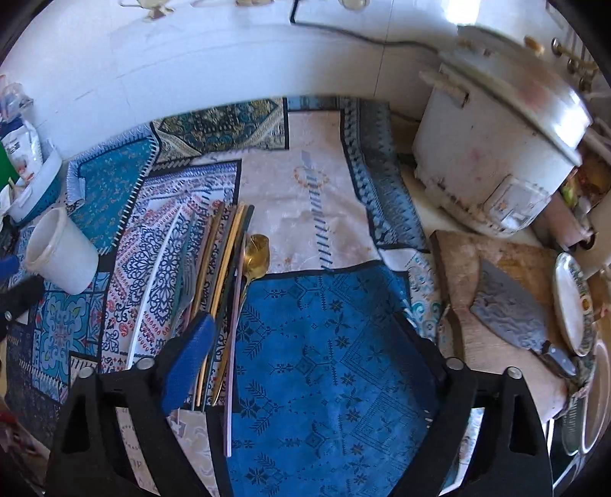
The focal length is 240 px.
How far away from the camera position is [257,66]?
0.275 m

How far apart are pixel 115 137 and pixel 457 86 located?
551 millimetres

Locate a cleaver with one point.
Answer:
(512,310)

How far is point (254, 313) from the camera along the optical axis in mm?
224

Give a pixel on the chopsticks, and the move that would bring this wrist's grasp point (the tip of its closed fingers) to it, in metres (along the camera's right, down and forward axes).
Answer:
[225, 260], offset (-0.079, -0.028, 0.114)

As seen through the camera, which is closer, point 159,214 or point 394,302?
point 394,302

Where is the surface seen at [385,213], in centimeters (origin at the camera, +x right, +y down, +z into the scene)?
(11.5, -5.2, 29.7)

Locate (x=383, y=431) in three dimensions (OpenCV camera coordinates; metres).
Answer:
(0.081, 0.171, 0.166)

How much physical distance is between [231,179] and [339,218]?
0.530 feet

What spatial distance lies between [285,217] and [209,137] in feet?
0.745

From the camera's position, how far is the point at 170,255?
252mm

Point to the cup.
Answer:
(61, 256)

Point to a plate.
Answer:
(573, 302)

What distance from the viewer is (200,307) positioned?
8.74 inches

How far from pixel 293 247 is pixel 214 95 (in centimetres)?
28.9

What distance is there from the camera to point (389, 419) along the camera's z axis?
0.173m

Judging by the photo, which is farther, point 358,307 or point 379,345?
point 358,307

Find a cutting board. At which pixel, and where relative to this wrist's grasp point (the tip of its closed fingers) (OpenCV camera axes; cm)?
[466,329], offset (18.2, 4.7, 7.0)

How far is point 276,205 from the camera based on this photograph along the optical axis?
0.285 metres

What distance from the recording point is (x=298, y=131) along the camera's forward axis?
1.184ft

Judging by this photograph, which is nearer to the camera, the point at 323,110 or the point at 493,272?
the point at 493,272

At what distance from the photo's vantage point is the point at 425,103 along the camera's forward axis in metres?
0.318
